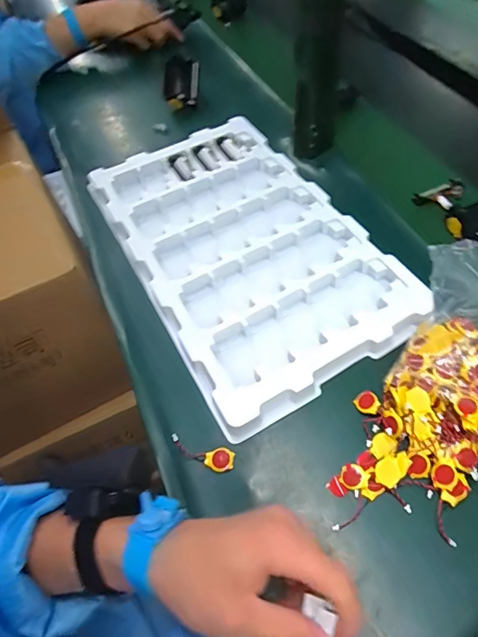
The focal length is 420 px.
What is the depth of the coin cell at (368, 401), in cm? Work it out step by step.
Edges: (358, 394), (377, 413)
Physical span ≈ 2.4 cm
Span in pixels = √((377 - 358)² + (413 - 394)²) = 27 px
Distance = focal length × physical span / span in pixels = 420 × 2.4 / 27 = 37.3 cm
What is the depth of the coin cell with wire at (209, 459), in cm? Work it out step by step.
Edges: (171, 438), (235, 455)
Physical span ≈ 5.8 cm
Span in pixels = √((235 - 171)² + (455 - 438)²) = 66 px
Distance = focal length × physical span / span in pixels = 420 × 5.8 / 66 = 36.9 cm
